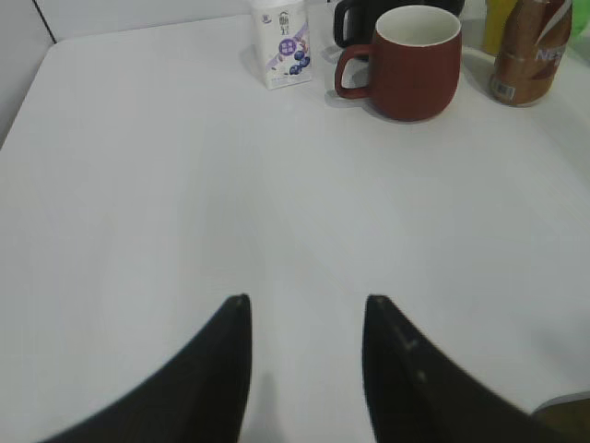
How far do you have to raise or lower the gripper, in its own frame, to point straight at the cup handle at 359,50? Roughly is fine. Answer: It's 6 cm up in the gripper's frame.
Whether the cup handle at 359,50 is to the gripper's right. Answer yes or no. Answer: yes
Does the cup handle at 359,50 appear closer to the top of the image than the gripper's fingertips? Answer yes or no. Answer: Yes.
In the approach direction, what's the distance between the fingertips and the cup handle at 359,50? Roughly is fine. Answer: It's 36 cm.
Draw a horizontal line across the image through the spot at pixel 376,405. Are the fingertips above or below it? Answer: In the image, the fingertips are above the spot at pixel 376,405.
